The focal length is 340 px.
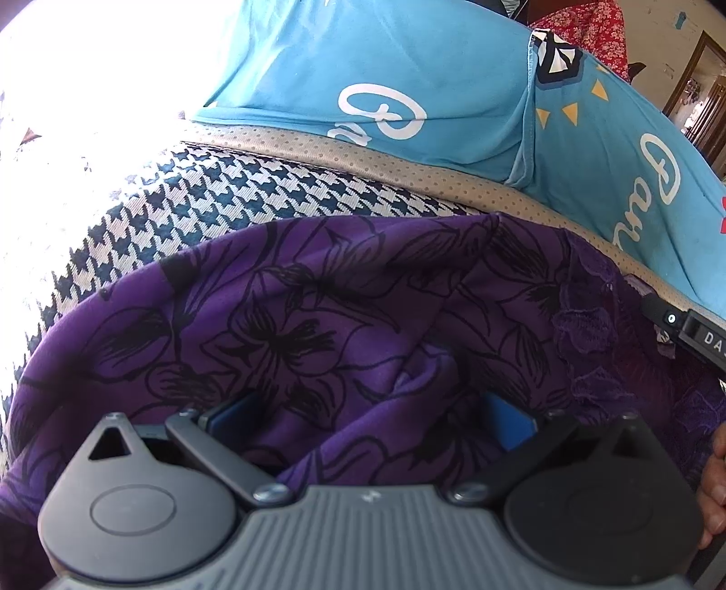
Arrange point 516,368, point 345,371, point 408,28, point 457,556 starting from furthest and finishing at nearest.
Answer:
point 408,28 > point 516,368 > point 345,371 > point 457,556

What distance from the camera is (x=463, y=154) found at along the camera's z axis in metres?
0.27

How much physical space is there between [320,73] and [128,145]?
0.19 m

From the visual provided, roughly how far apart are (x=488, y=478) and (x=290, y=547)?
0.04 meters

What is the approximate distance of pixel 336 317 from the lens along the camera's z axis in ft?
0.55

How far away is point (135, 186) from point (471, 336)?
0.27 meters

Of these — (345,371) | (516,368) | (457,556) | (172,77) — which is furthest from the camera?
(172,77)

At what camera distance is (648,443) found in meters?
0.06

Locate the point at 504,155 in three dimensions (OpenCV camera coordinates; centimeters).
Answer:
(12.1, -14.3, 26.7)

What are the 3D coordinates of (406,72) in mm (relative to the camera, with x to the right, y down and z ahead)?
(30, -204, 233)

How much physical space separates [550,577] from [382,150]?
0.30 metres

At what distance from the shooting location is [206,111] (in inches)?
9.91

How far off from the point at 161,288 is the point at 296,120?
20.5 centimetres

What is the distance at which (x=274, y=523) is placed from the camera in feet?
0.17

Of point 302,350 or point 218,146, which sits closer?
point 302,350

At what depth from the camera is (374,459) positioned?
0.11 m

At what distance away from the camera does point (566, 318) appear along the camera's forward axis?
20.4 cm

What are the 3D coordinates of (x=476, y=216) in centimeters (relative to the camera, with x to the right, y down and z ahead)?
(6.2, -5.7, 18.8)

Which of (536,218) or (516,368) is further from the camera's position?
(536,218)

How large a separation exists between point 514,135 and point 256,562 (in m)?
0.32

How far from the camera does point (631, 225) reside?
28.0cm

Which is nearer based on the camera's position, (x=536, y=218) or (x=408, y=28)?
(x=408, y=28)

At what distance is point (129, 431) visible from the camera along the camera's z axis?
0.07 m
